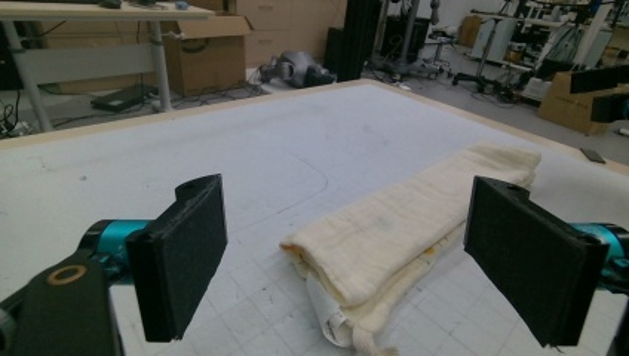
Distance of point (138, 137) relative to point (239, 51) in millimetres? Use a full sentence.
In the real scene, point (239, 51) and point (138, 137) are separated by 2351 millimeters, point to point.
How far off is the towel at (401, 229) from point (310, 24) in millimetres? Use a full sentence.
The distance separating point (310, 24) and the towel at (401, 229) is roughly 3305 millimeters.
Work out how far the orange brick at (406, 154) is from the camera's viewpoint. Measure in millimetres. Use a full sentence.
This photo doesn't show any orange brick.
